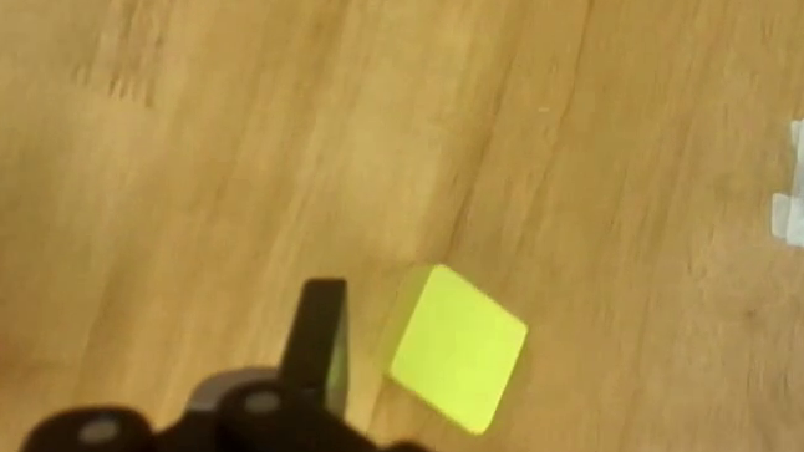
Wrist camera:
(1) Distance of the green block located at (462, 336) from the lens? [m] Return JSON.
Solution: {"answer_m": 0.216}
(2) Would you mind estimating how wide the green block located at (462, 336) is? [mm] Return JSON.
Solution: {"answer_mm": 28}
